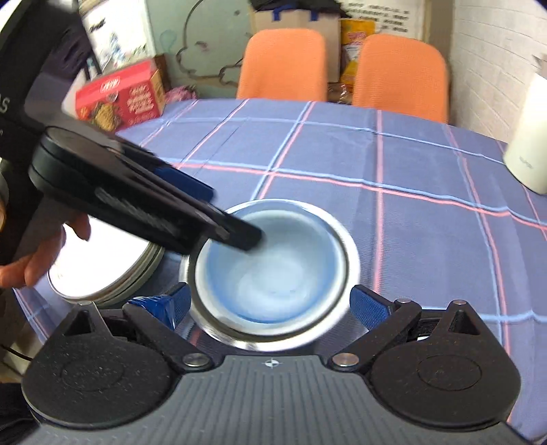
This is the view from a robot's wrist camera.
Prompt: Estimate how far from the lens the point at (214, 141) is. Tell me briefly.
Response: The z-distance from the camera to the point at (214, 141) is 0.433 m.

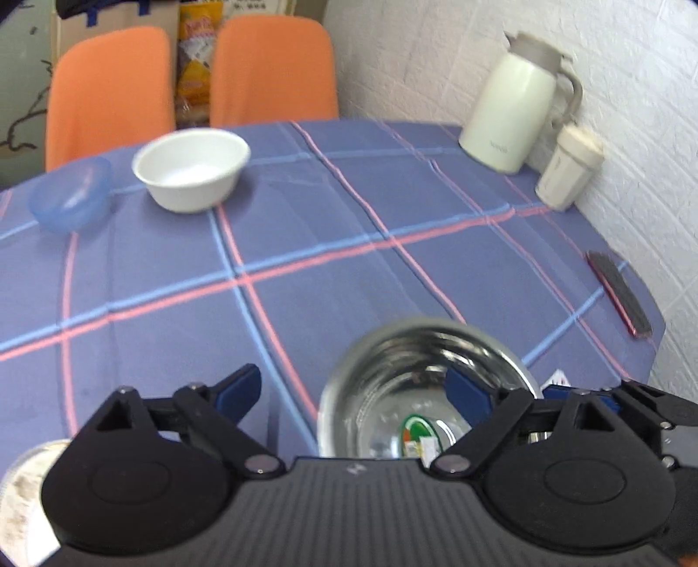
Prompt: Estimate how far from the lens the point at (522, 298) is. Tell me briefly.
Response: The z-distance from the camera to the point at (522, 298) is 0.309 m.

